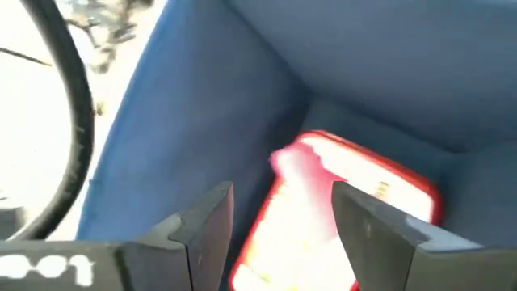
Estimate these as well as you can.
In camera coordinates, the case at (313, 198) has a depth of 28.9 cm.
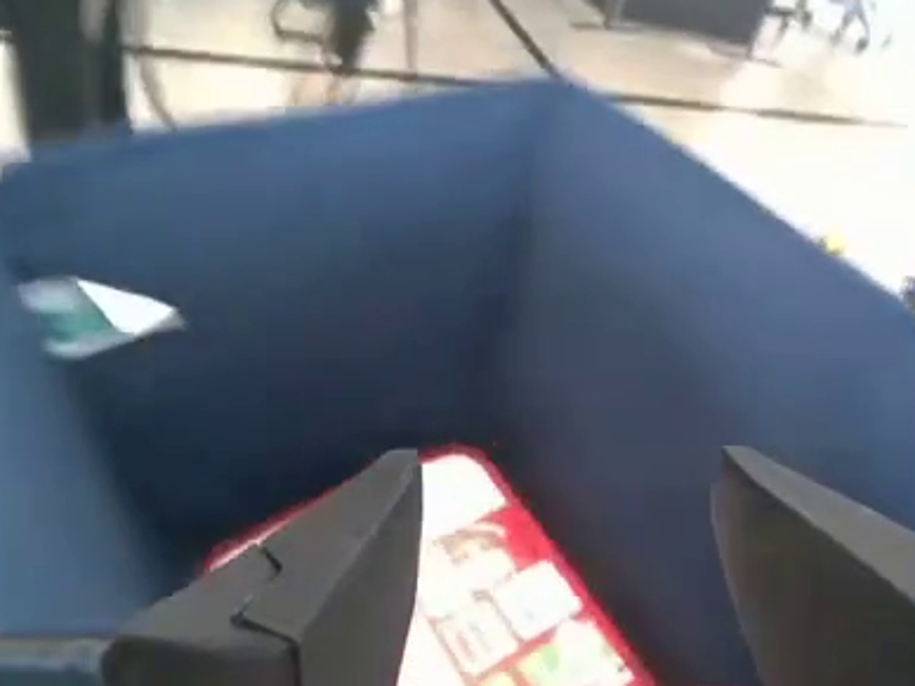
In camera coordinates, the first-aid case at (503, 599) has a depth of 34.7 cm.
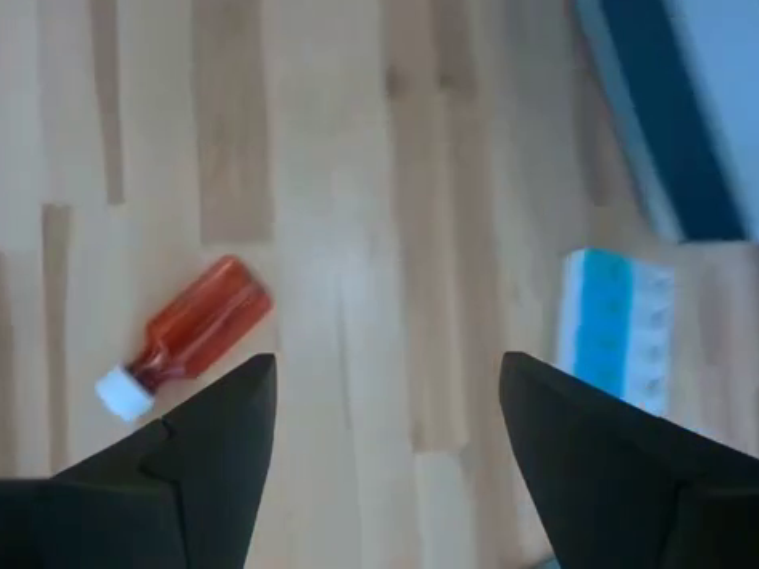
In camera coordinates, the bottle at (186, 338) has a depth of 28.9 cm.
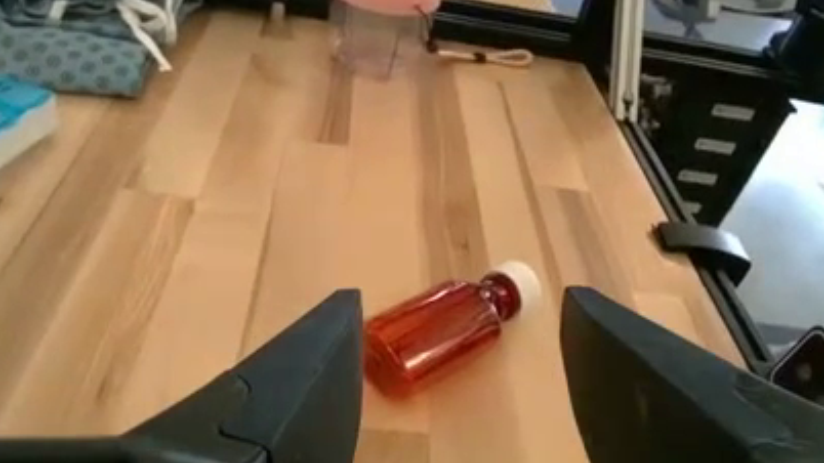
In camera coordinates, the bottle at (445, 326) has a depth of 31.8 cm.
